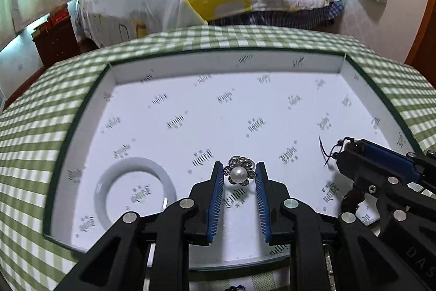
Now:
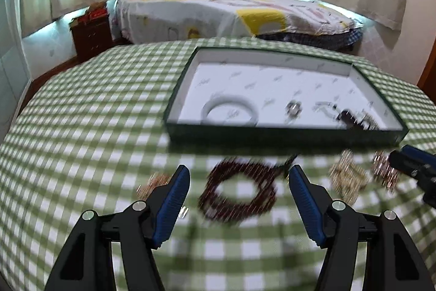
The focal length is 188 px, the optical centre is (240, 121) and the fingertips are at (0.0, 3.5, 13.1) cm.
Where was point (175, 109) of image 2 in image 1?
[63, 191]
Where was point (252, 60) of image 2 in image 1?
[189, 67]
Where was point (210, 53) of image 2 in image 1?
[126, 68]
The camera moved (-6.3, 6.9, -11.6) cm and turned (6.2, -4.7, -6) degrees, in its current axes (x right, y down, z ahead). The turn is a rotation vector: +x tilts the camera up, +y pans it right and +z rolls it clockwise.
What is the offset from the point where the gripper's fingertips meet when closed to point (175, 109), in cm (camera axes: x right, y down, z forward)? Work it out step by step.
Match in image 1: (63, 191)
Lens distortion: too large to triangulate
Estimated depth ≈ 21.3 cm
Right of the camera ≈ -7.7 cm
Down from the camera ≈ -1.4 cm
From the fingertips = (right, down, depth) − fingertips = (-7.7, -1.4, 21.3) − (0.0, 3.5, 13.1) = (-7.7, -4.9, 8.2) cm
Is that point where the fingertips would close? no
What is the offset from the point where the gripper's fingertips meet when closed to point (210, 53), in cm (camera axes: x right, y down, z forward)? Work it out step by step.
Match in image 1: (126, 68)
Lens distortion: too large to triangulate
Estimated depth ≈ 33.3 cm
Right of the camera ≈ -5.6 cm
Down from the camera ≈ -12.7 cm
From the fingertips = (right, down, depth) − fingertips = (-5.6, -12.7, 33.3) − (0.0, 3.5, 13.1) = (-5.6, -16.2, 20.2) cm
Is that point where the fingertips would close? no
